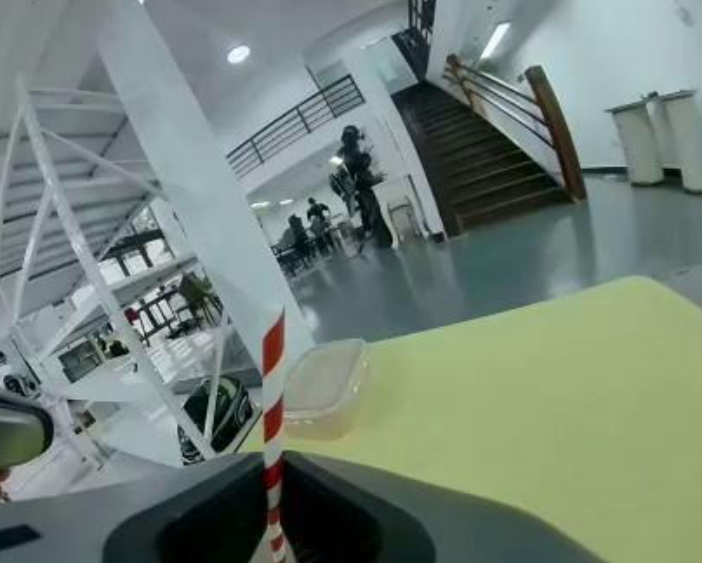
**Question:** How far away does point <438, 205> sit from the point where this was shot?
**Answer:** From the lens, point <438, 205> is about 2.64 meters away.

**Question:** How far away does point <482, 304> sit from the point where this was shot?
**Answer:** Point <482, 304> lies at roughly 1.28 meters from the camera.

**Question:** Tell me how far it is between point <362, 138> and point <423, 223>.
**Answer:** The distance of point <362, 138> from point <423, 223> is about 1.35 meters.

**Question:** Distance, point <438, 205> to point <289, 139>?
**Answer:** The distance of point <438, 205> from point <289, 139> is about 5.19 meters.

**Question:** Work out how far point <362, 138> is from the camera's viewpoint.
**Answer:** The distance from the camera to point <362, 138> is 3.38 meters.

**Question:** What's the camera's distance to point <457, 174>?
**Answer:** Point <457, 174> is at a depth of 3.23 meters.

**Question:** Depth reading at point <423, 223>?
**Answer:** From the viewpoint of this photo, point <423, 223> is 3.23 meters away.

